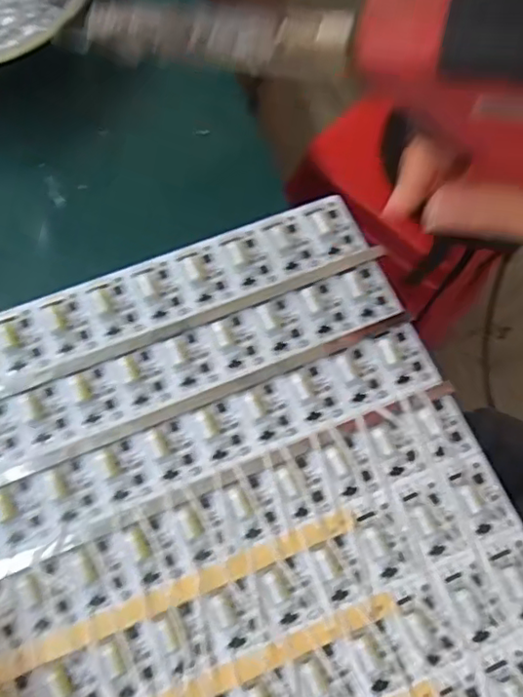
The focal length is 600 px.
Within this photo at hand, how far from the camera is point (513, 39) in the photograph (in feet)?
0.52

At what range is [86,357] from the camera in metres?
0.26

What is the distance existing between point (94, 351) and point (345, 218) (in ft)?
0.46

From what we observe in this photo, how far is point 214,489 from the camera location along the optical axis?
0.25m

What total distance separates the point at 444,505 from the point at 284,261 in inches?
5.14

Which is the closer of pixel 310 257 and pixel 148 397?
pixel 148 397

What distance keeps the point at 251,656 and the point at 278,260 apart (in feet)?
0.57

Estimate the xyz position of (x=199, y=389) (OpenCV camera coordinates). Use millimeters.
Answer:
(-28, 18, 267)

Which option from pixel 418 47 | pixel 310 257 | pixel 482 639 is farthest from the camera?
pixel 310 257

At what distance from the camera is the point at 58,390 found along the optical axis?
25.9 centimetres

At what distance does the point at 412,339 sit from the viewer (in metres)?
0.29

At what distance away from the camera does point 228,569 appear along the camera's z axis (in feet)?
0.79

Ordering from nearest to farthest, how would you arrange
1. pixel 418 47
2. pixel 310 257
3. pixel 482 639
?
pixel 418 47
pixel 482 639
pixel 310 257

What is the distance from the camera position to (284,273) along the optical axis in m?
0.29

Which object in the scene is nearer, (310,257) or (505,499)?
(505,499)

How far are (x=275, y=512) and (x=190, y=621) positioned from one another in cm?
5.5

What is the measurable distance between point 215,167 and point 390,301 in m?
0.12

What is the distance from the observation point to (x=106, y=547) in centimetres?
23.9

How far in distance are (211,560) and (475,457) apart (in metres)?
0.12

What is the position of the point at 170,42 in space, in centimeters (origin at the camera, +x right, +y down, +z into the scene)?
(-2.9, -9.6, 18.9)

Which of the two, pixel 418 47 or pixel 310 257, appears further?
pixel 310 257

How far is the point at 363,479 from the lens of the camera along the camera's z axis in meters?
0.26

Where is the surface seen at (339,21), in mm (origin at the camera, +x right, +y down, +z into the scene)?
(21, -92, 176)
